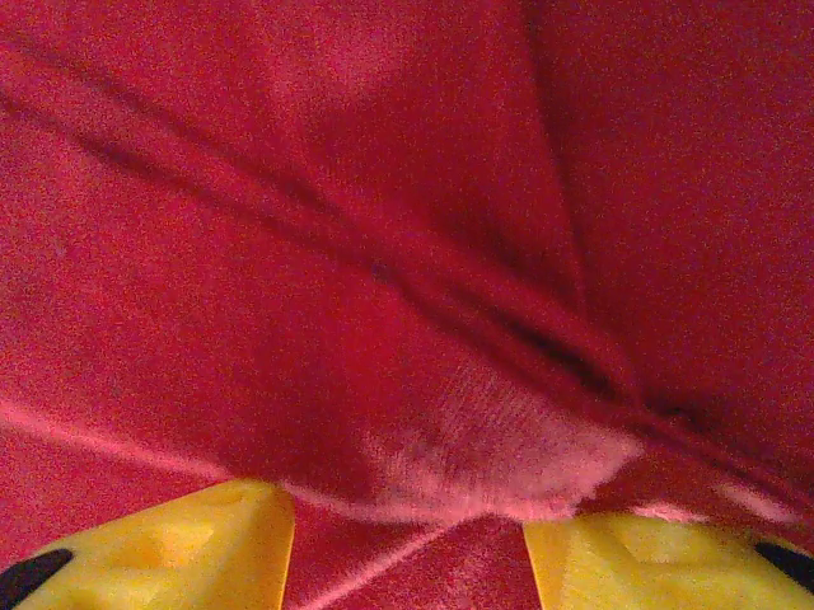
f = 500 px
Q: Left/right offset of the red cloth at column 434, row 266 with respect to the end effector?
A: Right by 0.4 centimetres.
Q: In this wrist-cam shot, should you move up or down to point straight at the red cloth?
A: Up.
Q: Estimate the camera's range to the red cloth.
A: Around 7.6 centimetres.
